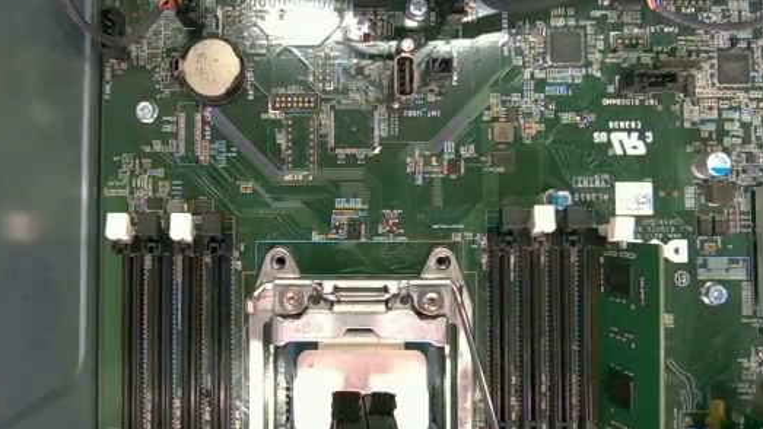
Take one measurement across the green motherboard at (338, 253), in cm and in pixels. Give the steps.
Physical span ≈ 22.4 cm
Edge pixels: (101, 248), (755, 264)
Span in the image = √((755 − 101)² + (264 − 248)²) = 654 px
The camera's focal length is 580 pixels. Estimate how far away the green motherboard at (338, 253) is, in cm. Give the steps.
Distance = focal length × physical span ÷ span in the image = 580 × 22.4 ÷ 654 = 19.9 cm
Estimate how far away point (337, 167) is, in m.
0.200
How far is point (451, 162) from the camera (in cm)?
19.9
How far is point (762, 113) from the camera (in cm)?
19.8
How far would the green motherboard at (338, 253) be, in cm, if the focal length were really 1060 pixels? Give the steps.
Distance = focal length × physical span ÷ span in the image = 1060 × 22.4 ÷ 654 = 36.3 cm
